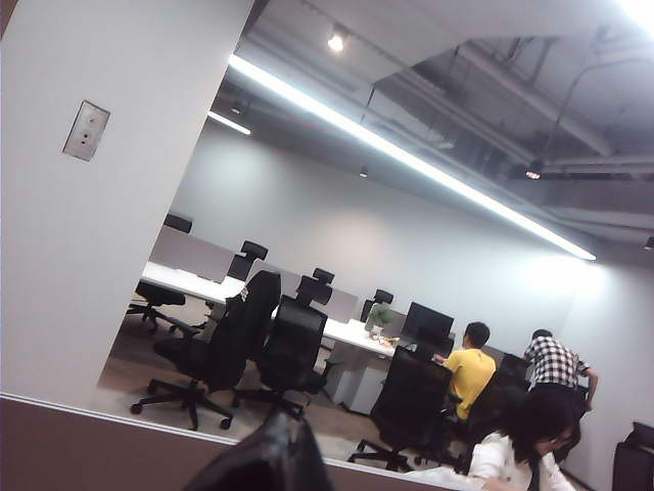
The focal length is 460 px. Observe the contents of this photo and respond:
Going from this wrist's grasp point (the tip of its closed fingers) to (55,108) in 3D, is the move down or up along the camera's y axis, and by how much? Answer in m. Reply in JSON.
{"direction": "up", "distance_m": 0.554}

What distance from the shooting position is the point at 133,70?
1956mm

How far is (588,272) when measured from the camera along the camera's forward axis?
5.879 metres

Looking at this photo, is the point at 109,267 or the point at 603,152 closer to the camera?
the point at 109,267

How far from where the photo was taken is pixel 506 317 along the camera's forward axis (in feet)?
19.632

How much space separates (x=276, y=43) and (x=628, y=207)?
4011mm

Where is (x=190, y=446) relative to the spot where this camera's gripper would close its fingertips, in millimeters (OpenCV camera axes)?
(-210, 263, 608)

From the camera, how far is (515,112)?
474.3cm

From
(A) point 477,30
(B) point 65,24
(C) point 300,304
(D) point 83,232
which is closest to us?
(B) point 65,24

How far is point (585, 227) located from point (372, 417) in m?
3.908

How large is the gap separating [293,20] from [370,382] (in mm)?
3246

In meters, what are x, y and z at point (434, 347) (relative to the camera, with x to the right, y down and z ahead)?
(0.755, 0.765, 3.541)

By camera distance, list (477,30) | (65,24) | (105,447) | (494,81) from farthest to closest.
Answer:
(494,81)
(477,30)
(65,24)
(105,447)

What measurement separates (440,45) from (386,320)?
2865 millimetres

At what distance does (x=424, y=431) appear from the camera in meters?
3.384

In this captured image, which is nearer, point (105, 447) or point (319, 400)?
point (105, 447)

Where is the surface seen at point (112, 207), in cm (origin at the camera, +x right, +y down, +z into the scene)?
(-100.5, -17.9, 209.9)

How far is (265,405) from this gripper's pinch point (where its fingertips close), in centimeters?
388.7

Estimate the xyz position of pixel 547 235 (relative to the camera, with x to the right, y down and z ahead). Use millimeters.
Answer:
(2640, -140, 5819)

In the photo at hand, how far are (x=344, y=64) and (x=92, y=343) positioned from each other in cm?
302.6

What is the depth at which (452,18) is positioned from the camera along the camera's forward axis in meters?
2.601

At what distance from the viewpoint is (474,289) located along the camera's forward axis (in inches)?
239.95

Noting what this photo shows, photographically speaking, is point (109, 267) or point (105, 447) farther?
point (109, 267)

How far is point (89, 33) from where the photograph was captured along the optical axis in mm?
1755

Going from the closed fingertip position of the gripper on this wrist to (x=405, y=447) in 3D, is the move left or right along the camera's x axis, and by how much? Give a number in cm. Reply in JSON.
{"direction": "right", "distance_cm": 51.4}

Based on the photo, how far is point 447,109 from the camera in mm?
4898

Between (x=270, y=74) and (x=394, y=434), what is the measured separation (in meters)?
3.186
